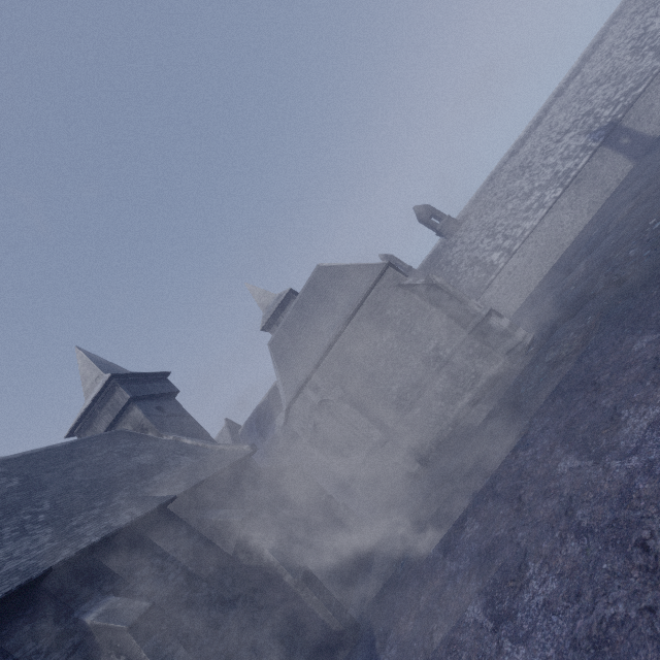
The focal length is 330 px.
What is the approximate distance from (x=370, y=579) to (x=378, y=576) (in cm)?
83

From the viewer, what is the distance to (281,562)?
1038 cm

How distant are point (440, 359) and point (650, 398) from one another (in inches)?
413

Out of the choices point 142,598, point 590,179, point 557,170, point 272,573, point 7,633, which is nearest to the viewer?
point 7,633

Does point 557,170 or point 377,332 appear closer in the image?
point 377,332

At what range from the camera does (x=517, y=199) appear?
2819 cm

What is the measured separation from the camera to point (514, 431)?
1012 centimetres

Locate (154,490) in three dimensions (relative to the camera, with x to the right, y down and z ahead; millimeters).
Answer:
(-5998, 5471, 11258)

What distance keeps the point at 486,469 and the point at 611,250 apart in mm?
11727

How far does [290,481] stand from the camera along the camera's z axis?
15352 mm

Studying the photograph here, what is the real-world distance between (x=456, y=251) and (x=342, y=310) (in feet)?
57.9

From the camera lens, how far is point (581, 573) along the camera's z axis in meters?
4.68

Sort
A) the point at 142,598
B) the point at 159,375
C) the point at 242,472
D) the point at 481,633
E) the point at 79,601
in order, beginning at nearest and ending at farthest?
1. the point at 481,633
2. the point at 79,601
3. the point at 142,598
4. the point at 242,472
5. the point at 159,375

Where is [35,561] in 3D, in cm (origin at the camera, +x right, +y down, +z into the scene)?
(-658, 517, 737)

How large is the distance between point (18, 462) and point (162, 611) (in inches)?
347

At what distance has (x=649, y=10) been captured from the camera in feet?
91.0

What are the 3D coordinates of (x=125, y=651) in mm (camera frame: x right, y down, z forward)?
(-4102, 6438, 6613)

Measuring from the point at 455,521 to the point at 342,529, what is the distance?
6.95 metres

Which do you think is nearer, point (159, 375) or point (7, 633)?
point (7, 633)

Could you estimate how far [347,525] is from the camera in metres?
14.7

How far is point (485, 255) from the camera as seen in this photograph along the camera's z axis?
27750mm

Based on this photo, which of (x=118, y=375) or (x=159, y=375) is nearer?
(x=118, y=375)

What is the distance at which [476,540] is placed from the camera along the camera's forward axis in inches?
302
